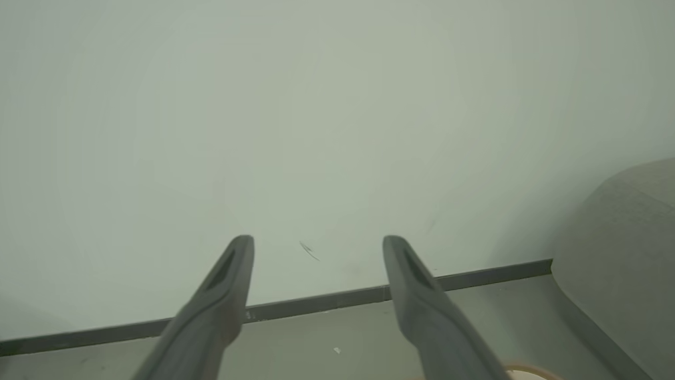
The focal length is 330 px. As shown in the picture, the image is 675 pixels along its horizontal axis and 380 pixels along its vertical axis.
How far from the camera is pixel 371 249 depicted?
0.667 metres

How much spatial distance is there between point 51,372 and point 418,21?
0.943 meters

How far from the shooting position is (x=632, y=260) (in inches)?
17.79

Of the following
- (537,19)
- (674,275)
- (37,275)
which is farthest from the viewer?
(37,275)

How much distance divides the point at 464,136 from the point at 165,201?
1.743 ft

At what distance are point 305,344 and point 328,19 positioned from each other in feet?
1.920

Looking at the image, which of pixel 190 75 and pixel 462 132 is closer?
pixel 190 75

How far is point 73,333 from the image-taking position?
65.8cm

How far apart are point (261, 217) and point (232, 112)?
0.196 meters

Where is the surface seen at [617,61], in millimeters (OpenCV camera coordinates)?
(476, -218, 553)

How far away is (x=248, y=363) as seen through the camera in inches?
24.34

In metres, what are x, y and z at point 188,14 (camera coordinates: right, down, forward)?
(-0.201, -0.238, 0.433)

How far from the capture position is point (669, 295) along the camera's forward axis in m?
0.402

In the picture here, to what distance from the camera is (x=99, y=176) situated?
51.4cm

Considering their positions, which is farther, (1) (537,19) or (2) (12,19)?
(1) (537,19)

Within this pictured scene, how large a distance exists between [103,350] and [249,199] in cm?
48.1

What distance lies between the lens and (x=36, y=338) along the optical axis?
25.52 inches

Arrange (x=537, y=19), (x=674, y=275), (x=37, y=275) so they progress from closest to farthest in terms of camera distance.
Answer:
(x=674, y=275) → (x=537, y=19) → (x=37, y=275)

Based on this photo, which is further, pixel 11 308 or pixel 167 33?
pixel 11 308

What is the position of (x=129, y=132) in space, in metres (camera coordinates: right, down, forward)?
(-0.321, -0.089, 0.492)

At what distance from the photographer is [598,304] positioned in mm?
510

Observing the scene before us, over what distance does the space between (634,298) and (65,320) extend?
101.5cm

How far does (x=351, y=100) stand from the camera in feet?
1.711
